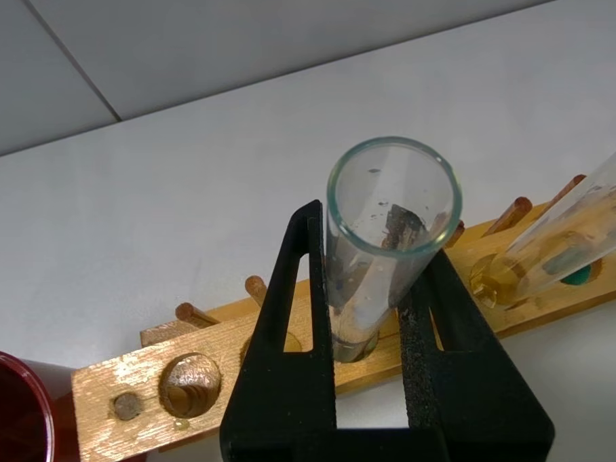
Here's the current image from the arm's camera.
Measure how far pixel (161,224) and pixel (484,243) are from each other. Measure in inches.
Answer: 7.7 inches
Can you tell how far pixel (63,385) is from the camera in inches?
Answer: It's 6.8 inches away.
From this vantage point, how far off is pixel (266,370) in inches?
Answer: That's 3.1 inches.
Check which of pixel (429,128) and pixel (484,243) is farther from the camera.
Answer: Pixel (429,128) is the more distant one.
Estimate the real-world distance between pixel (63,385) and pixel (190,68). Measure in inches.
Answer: About 8.0 inches apart.
